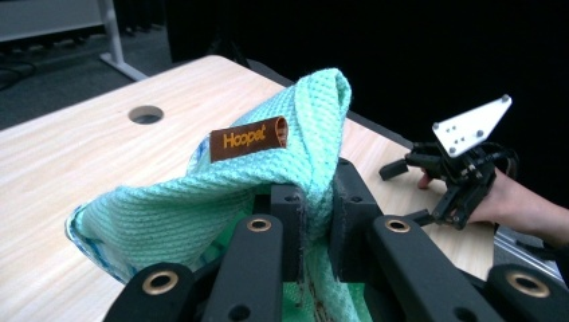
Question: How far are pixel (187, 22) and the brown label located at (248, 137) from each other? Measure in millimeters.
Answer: around 1592 millimeters

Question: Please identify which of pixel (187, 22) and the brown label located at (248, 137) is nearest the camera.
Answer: the brown label located at (248, 137)

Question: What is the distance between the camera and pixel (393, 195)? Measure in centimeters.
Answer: around 42.3 centimeters

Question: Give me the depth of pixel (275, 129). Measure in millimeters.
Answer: around 100 millimeters

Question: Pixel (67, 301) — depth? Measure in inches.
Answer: around 9.8 inches

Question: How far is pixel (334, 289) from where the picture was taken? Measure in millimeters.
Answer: around 93 millimeters

